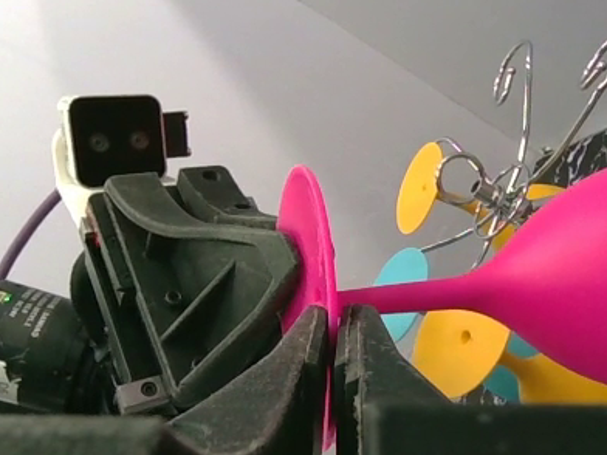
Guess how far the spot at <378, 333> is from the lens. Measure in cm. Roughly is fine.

Approximately 12 centimeters

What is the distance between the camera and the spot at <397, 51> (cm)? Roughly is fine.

Approximately 98 centimeters

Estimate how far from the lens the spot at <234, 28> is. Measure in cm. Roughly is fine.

Approximately 92 centimeters

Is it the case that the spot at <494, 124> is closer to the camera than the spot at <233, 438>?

No

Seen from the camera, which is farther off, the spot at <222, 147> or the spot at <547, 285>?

The spot at <222, 147>

